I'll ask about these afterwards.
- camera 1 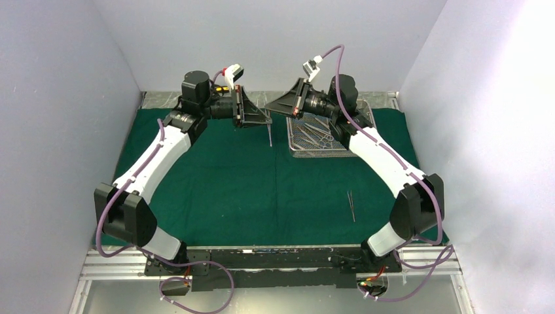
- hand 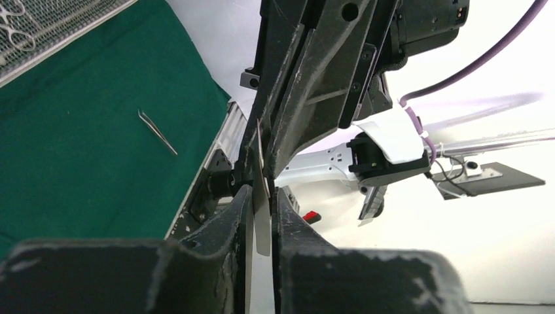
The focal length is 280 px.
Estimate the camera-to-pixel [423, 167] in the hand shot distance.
44.3 cm.
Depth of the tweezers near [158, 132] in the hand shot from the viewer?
Somewhere near 54.3 cm.
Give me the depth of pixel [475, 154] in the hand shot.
It's roughly 81.3 cm from the lens.
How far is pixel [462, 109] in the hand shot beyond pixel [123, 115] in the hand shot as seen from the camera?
Pixel [462, 109] in the hand shot sits 31.1 cm further back.
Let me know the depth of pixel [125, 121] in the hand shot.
48.0 cm.
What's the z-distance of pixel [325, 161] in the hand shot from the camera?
It's 53.4 cm away.
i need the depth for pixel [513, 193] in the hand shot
About 68.6 cm.
